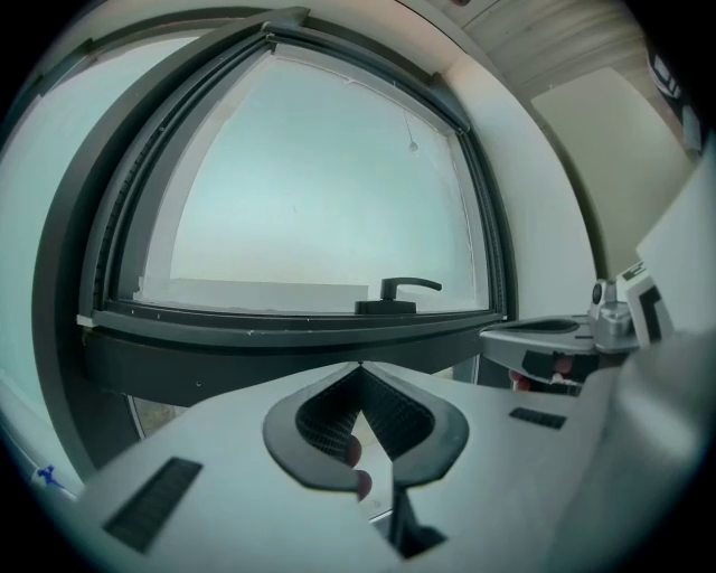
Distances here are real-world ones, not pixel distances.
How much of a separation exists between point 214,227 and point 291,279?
0.140m

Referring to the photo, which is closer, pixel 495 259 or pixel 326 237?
pixel 326 237

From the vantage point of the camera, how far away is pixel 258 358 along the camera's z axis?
151mm

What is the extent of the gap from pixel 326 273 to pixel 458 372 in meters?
0.577

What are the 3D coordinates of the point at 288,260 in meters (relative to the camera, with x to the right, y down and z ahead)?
(-0.106, -0.036, 0.243)

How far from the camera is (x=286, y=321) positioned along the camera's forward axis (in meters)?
0.175

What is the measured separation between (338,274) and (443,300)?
0.285 meters

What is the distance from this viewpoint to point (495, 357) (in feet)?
0.377

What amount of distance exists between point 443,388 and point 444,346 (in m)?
0.248

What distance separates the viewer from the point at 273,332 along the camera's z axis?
15.3 centimetres

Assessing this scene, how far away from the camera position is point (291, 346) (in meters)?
0.161

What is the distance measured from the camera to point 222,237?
19.9 centimetres

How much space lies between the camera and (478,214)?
478mm

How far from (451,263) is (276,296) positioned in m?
0.437

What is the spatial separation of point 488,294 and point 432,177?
40.3 cm

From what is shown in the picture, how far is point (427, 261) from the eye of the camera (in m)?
0.390

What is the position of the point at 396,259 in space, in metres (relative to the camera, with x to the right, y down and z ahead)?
(0.078, -0.052, 0.341)

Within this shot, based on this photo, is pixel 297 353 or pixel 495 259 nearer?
pixel 297 353

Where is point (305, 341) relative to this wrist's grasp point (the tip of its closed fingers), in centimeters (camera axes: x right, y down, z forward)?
(-6.3, 0.8, 5.8)

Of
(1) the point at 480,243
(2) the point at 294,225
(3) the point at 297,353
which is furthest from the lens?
(1) the point at 480,243

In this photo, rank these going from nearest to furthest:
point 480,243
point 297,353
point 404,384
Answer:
point 404,384 → point 297,353 → point 480,243

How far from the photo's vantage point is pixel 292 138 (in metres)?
0.258

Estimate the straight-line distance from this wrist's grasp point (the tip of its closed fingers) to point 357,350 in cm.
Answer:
9.6

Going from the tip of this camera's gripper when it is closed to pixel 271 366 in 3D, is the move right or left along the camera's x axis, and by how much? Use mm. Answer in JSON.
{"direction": "left", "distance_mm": 99}

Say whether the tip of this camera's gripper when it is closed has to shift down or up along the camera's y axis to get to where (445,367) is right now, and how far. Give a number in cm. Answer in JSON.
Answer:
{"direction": "down", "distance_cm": 10.5}

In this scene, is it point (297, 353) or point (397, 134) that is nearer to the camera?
point (297, 353)

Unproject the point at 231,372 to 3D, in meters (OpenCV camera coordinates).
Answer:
(-0.130, 0.090, 0.136)
